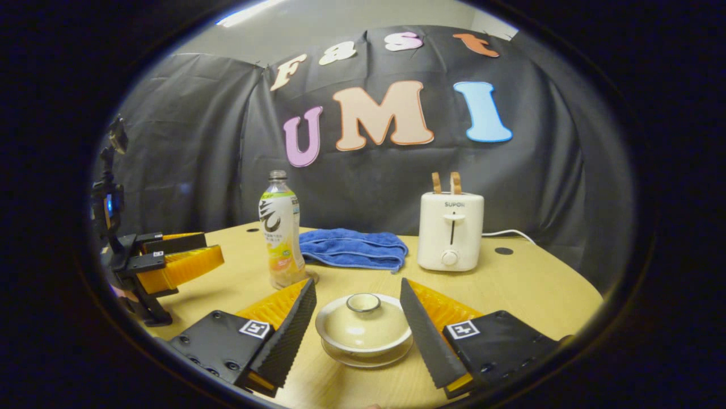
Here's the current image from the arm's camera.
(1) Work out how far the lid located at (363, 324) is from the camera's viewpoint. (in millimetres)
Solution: It's about 128 mm away.
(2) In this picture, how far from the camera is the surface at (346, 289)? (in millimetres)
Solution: Its depth is about 294 mm.
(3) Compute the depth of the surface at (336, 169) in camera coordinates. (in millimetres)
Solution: Approximately 759 mm.
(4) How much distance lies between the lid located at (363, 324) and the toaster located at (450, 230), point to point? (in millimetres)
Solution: That's roughly 260 mm.
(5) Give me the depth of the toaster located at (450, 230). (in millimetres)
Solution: About 318 mm.
